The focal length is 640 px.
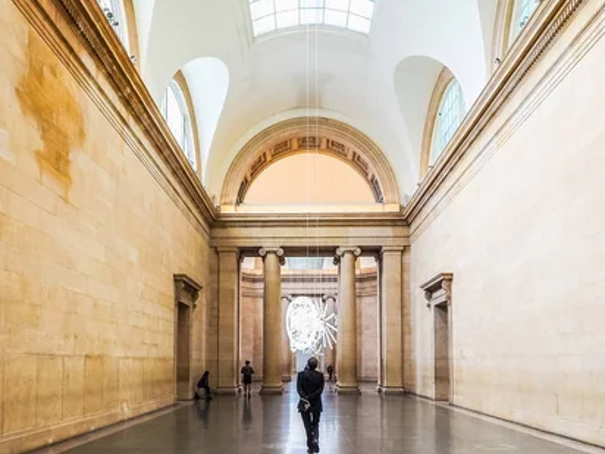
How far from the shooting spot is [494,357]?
41.1 ft

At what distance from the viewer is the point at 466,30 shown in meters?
13.8

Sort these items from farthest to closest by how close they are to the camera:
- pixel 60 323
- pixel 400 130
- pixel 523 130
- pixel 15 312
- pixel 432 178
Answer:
pixel 400 130 > pixel 432 178 > pixel 523 130 > pixel 60 323 > pixel 15 312

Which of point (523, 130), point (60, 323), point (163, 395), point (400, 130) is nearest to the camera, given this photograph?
point (60, 323)

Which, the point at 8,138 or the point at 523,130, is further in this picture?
the point at 523,130

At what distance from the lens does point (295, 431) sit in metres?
9.91

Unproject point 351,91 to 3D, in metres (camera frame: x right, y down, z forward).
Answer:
(1.65, -4.55, 21.83)

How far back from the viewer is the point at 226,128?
2104 cm

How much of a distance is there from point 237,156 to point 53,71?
47.1ft

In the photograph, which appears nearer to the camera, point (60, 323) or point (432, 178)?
point (60, 323)

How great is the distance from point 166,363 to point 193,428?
15.9ft

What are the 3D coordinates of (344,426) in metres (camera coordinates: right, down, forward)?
(0.70, 3.36, 10.60)

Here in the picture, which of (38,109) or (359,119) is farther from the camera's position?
(359,119)

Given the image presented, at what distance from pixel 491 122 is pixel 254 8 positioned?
7.89 meters

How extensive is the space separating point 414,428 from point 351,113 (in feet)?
48.5

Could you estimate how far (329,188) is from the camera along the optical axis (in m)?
26.9

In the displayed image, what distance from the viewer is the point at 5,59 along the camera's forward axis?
7.21 meters

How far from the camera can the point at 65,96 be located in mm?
9004

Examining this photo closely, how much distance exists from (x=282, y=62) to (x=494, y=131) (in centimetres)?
938

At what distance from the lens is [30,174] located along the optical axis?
773cm

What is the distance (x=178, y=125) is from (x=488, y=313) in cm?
1009

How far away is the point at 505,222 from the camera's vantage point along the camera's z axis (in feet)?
39.6

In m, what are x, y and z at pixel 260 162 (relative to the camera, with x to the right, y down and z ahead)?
(-1.58, -2.41, 24.01)
